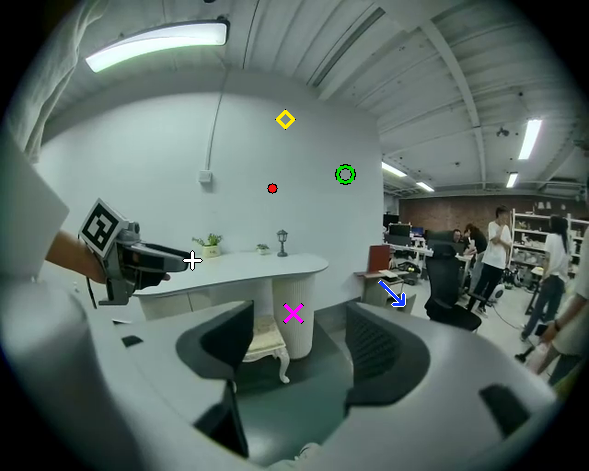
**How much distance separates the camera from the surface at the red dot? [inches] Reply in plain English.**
Somewhere near 44.8 inches.

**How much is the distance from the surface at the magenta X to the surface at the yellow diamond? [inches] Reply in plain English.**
roughly 64.2 inches

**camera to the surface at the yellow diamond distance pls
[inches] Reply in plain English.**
About 43.5 inches.

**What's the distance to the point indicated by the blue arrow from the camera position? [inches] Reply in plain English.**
About 57.0 inches.

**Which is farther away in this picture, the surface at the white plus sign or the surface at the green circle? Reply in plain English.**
The more distant is the surface at the green circle.

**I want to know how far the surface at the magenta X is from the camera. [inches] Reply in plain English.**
Roughly 31.3 inches from the viewpoint.

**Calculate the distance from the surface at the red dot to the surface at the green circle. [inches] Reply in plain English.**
About 33.0 inches.

